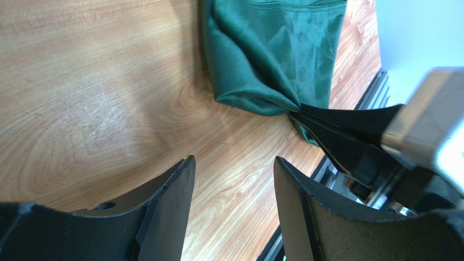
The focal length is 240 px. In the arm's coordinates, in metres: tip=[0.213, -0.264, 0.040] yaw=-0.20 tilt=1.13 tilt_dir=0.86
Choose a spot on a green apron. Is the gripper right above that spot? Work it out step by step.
Green apron: pixel (271, 38)
Going straight down, the gripper lands at: (200, 159)
Offset right in the picture ≈ 0.081 m
Offset up in the picture ≈ 0.115 m
Picture right, in the arm's axes = (cos(yaw), sin(yaw)) = (cos(-0.20), sin(-0.20)) = (0.980, -0.199)
Picture up, in the arm's axes = (-sin(yaw), cos(yaw)) = (0.199, 0.980)
Move = offset right * picture right + offset up * picture up = 0.081 * (0.980, -0.199) + 0.115 * (0.199, 0.980) = (0.102, 0.097) m
New position = tip + move = (0.213, -0.264) + (0.102, 0.097) = (0.315, -0.167) m
Length of the move = sqrt(0.102^2 + 0.097^2) = 0.141 m
Lined up (within 0.02 m)? 0.141 >= 0.02, so no
